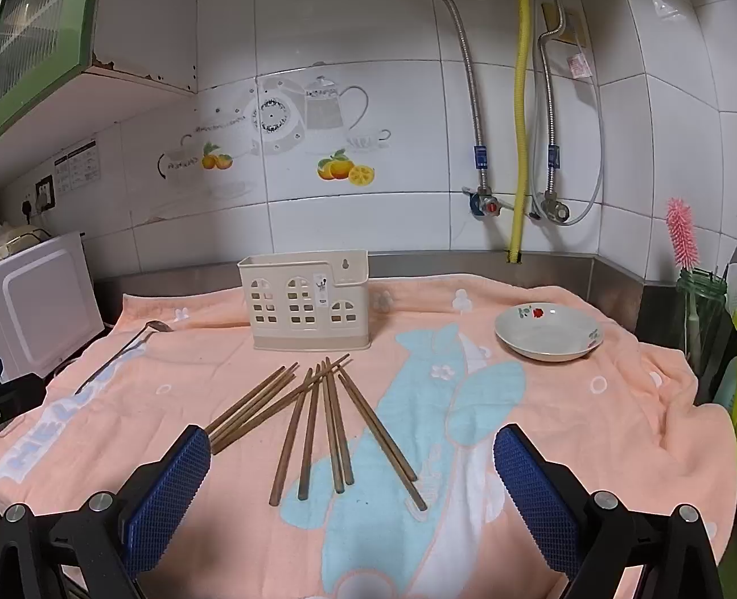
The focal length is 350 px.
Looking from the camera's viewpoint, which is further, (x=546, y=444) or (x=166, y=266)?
(x=166, y=266)

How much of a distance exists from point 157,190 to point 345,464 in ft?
2.110

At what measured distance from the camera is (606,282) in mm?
564

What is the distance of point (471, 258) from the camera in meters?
0.620

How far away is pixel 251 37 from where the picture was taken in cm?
50.1

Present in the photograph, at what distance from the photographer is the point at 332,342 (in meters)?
0.538

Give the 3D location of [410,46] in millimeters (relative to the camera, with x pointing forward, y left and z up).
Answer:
(506, -81, 456)

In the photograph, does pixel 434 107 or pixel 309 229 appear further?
pixel 309 229

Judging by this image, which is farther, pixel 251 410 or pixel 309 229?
pixel 309 229

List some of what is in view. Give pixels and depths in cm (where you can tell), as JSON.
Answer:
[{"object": "peach towel", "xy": [577, 454], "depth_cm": 28.6}, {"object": "pink brush", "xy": [683, 233]}, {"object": "white microwave", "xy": [32, 307]}, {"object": "beige utensil holder", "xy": [304, 301], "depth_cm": 51.4}, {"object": "white dish", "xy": [548, 333], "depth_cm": 53.4}, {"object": "metal slotted spoon", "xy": [122, 350], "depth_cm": 52.2}]

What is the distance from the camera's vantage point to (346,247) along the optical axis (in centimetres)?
64.8

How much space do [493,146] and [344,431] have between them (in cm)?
53.0

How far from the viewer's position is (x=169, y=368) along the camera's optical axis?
1.610 feet

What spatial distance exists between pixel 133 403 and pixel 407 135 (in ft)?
2.026

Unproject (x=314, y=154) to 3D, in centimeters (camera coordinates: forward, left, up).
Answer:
(58.7, 9.3, 26.2)

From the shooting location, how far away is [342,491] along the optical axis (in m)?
0.284

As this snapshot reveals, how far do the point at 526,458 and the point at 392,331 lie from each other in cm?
51.6

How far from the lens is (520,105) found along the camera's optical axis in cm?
47.8
